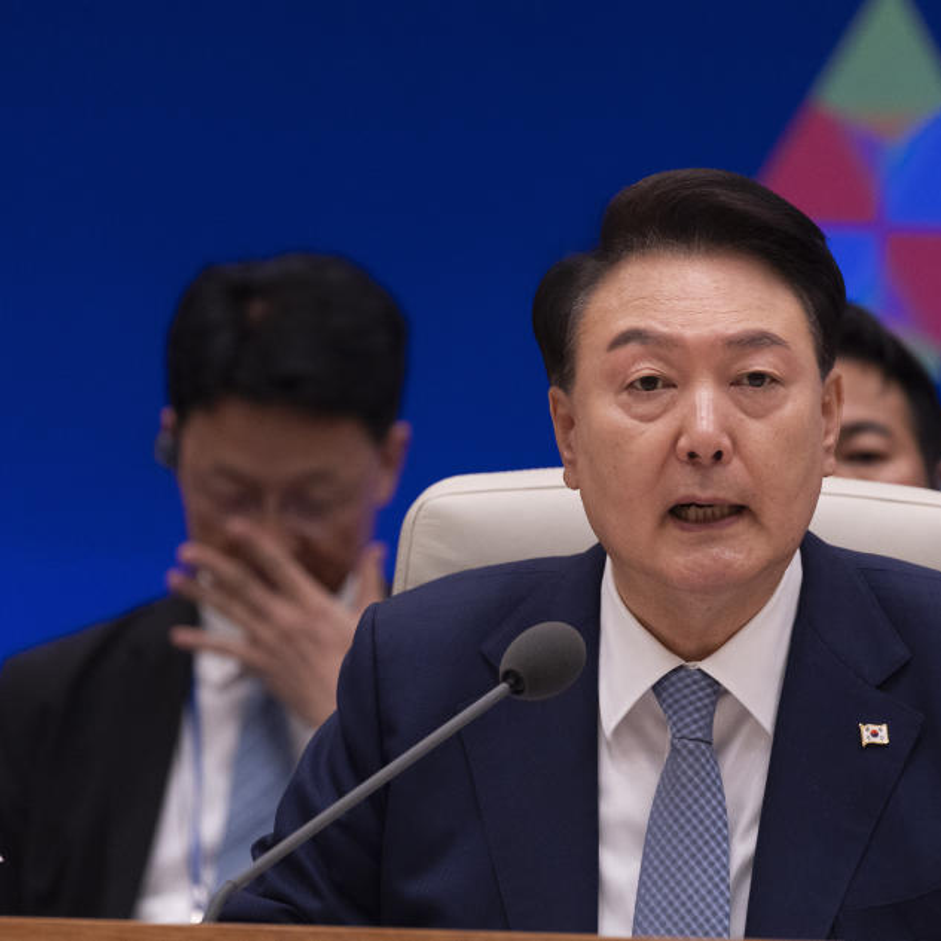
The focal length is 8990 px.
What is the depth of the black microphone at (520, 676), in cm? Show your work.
Opposite edges: (208, 903), (585, 652)
True span parallel to the image plane ~ 24.5 cm
Span in the image = sqrt((585 - 208)**2 + (903 - 652)**2) = 453 px
Depth = focal length * true span / span in the image = 8990 * 24.5 / 453 = 486.2 cm
